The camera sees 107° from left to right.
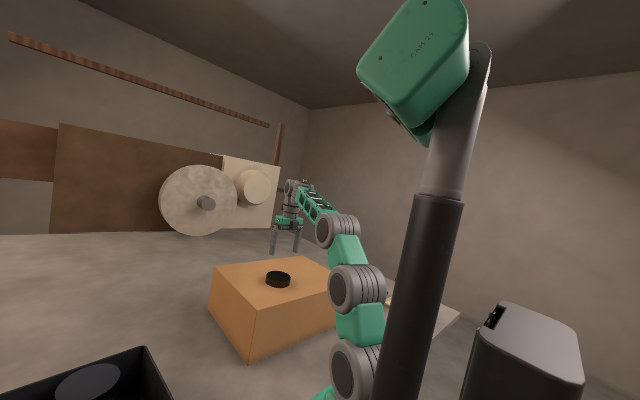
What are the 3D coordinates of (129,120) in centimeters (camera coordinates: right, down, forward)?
(-271.9, -113.5, 338.5)

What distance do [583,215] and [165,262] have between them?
3.783 m

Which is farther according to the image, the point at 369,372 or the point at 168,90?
the point at 168,90

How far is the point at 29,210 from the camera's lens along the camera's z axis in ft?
9.526

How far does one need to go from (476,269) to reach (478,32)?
2.641 metres

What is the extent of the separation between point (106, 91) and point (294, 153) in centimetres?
326.1

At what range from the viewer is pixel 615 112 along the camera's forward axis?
2341mm

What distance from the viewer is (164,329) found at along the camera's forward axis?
889 mm

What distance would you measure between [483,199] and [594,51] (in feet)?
5.433

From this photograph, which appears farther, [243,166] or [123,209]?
[243,166]

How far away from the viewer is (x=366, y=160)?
14.340 ft

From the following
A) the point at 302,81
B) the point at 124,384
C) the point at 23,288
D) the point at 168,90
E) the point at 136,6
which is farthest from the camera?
the point at 302,81

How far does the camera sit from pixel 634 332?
2167 millimetres

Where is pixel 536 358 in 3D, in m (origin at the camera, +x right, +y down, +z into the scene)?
(0.236, 0.173, 0.259)

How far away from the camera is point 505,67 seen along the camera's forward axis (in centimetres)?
259.3

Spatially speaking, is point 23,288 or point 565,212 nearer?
point 23,288

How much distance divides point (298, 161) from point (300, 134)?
62.1 centimetres

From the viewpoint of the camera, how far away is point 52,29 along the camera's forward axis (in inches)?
108.88

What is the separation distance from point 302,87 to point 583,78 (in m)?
3.651

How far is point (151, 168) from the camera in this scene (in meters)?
1.866

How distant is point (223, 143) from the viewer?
4.344 m

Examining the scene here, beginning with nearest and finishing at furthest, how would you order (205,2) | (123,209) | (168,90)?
(123,209), (168,90), (205,2)

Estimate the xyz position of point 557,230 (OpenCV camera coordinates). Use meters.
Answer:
(2.567, 0.330, 2.563)
